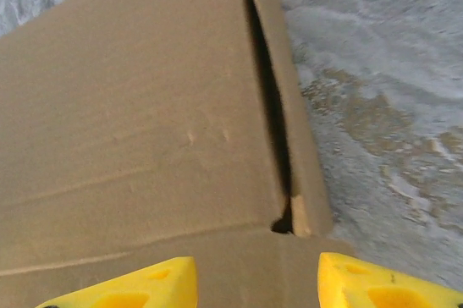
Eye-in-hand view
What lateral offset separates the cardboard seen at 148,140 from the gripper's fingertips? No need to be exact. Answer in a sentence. Measured left/right from the fingertips, the cardboard seen at 148,140 sits 5 cm left.
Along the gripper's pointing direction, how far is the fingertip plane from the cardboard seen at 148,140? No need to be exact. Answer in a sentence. To be level with the cardboard seen at 148,140, the gripper must still advance 7 cm.
